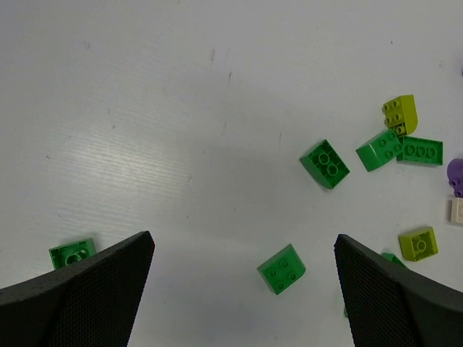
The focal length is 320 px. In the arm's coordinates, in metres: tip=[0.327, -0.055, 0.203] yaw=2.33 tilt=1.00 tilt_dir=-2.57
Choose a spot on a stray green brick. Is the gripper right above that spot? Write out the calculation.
Stray green brick: pixel (72, 253)
Where the gripper would land: (197, 233)
Offset right in the image ≈ -0.111 m
Offset up in the image ≈ -0.019 m
Image right, in the arm's axes = (cos(yaw), sin(yaw)) = (cos(2.33), sin(2.33)) = (-0.688, 0.725)
Image up, in the arm's axes = (-sin(yaw), cos(yaw)) = (-0.725, -0.688)
Move = offset right × image right + offset up × image up = -0.111 × (-0.688, 0.725) + (-0.019) × (-0.725, -0.688) = (0.090, -0.067) m
Goal = tip + move = (0.327, -0.055) + (0.090, -0.067) = (0.417, -0.122) m
Distance to move = √(0.090² + (-0.067)²) = 0.112 m
Lined up (within 0.02 m)? 0.112 ≥ 0.02, so no
